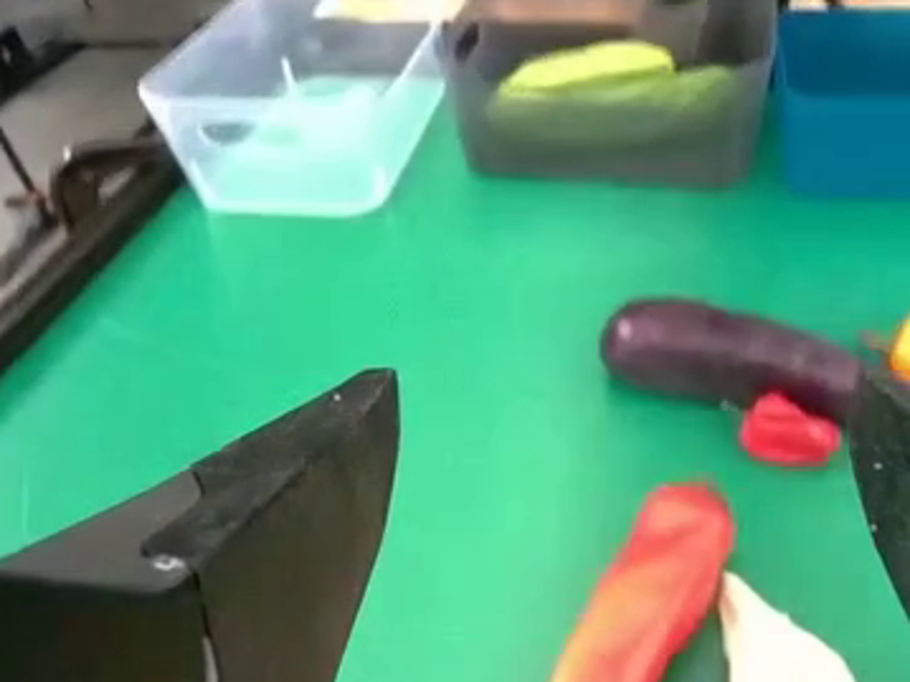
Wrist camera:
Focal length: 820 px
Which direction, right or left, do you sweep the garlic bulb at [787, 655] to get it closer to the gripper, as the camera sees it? left
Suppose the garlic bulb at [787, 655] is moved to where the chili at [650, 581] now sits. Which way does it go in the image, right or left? left
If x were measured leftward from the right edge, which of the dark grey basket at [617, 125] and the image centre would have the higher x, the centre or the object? the centre
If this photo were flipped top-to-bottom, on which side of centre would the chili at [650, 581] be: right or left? right
